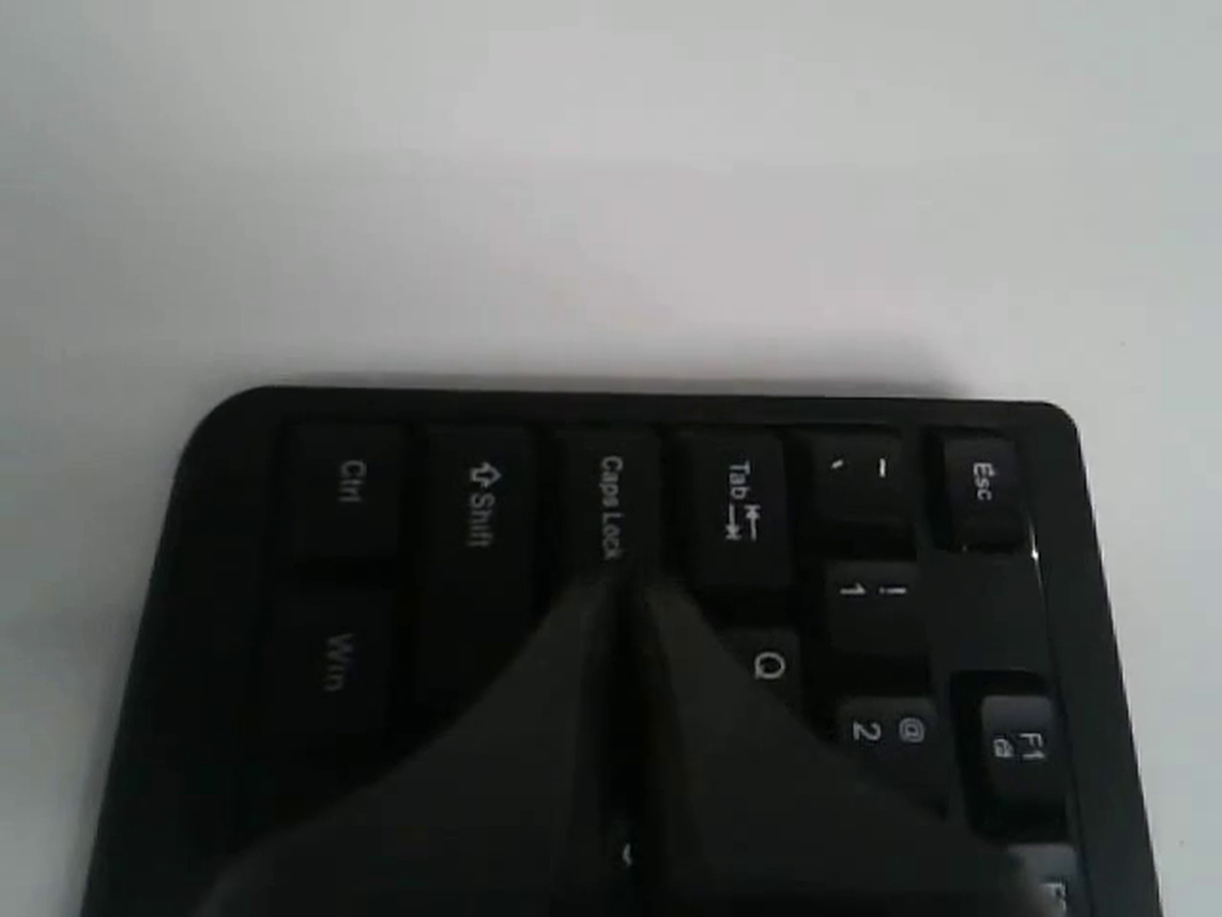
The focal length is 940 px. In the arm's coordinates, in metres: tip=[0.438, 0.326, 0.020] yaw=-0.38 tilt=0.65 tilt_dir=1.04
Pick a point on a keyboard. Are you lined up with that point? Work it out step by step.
Keyboard: at (888, 554)
Spot straight below the gripper: (592, 685)
Gap right in the picture ≈ 0.041 m
Gap up in the picture ≈ 0.019 m
Picture right, in the arm's axes = (cos(yaw), sin(yaw)) = (cos(-0.38), sin(-0.38)) = (0.929, -0.371)
Picture up, in the arm's axes = (-sin(yaw), cos(yaw)) = (0.371, 0.929)
Move = gap right × picture right + gap up × picture up = 0.041 × (0.929, -0.371) + 0.019 × (0.371, 0.929) = (0.045, 0.002) m
Goal = tip + move = (0.438, 0.326) + (0.045, 0.002) = (0.483, 0.328) m
Distance to move = √(0.045² + 0.002²) = 0.045 m
Lined up (within 0.02 m)? 0.045 ≥ 0.02, so no
